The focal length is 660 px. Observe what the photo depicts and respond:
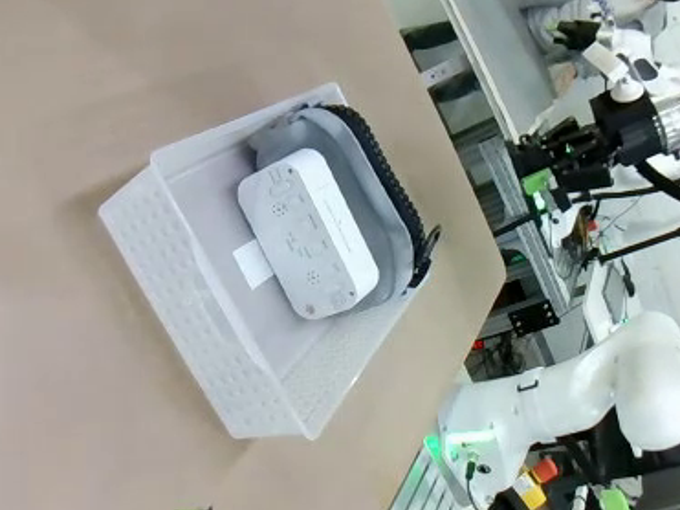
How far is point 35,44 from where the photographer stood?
17.13 inches

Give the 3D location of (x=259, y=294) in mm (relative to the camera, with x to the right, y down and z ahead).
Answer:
(-68, 32, 554)

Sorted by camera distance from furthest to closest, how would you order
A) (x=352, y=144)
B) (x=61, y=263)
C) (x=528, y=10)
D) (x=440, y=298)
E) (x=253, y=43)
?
(x=528, y=10), (x=440, y=298), (x=253, y=43), (x=352, y=144), (x=61, y=263)

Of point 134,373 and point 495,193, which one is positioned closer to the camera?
point 134,373

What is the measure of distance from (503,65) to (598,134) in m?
1.527

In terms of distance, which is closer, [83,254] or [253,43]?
[83,254]

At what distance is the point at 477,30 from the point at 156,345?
1.854 metres

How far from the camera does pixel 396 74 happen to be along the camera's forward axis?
0.989 meters

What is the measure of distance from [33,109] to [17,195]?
2.75 inches

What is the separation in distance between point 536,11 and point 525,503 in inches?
89.93

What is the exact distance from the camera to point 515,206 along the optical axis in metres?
2.024

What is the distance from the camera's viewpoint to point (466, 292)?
0.941m

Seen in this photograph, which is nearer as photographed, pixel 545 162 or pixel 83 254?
pixel 83 254

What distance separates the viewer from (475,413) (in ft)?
3.312

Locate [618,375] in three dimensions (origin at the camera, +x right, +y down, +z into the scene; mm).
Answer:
(400, 165, 880)

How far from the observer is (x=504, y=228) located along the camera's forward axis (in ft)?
6.684

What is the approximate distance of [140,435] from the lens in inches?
15.91

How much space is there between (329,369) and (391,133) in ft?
1.527

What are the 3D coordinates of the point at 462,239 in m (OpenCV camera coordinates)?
(0.184, -0.025, 0.987)

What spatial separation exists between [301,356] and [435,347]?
0.897ft

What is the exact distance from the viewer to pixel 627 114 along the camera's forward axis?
0.685 metres

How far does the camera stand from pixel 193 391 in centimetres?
45.6

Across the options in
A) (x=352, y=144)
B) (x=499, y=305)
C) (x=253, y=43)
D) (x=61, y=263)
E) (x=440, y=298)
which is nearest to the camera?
(x=61, y=263)
